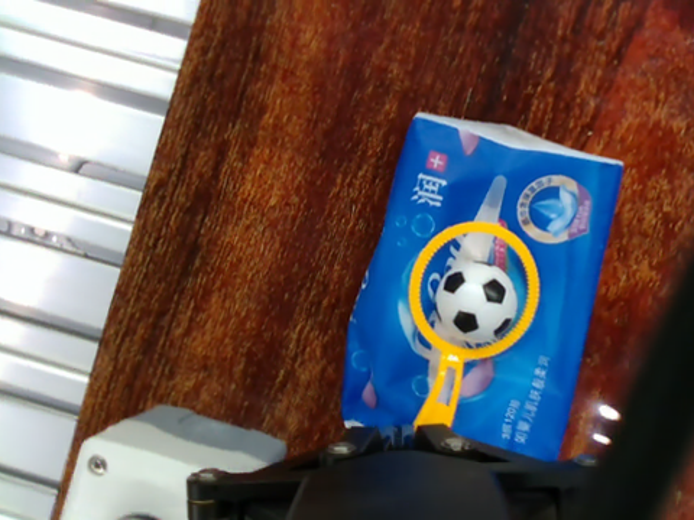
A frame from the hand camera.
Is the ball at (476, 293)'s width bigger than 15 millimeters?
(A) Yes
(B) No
A
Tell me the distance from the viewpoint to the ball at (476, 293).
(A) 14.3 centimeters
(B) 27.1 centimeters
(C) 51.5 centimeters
B
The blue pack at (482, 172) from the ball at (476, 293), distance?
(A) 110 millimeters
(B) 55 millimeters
B
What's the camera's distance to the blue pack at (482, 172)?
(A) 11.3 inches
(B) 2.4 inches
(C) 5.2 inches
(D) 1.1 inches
A
